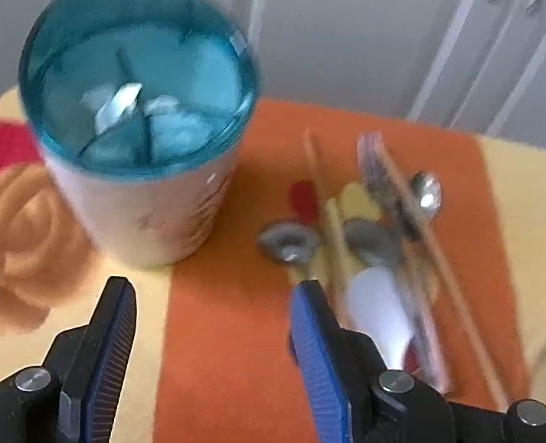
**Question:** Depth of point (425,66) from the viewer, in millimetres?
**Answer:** Looks like 668 mm.

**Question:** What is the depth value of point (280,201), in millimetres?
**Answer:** 340 mm.

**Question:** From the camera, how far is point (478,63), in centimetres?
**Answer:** About 65.5 cm from the camera.

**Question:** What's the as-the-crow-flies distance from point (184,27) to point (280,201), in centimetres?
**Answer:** It comes to 14.2 cm.

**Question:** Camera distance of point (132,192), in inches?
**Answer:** The depth is 8.1 in.

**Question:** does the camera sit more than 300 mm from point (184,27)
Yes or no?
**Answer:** no

